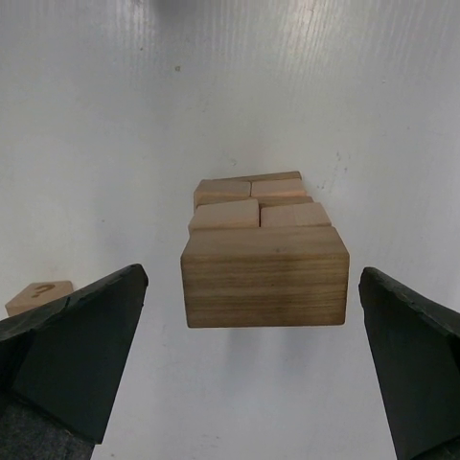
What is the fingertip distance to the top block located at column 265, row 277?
Around 0.018 m, I'd say.
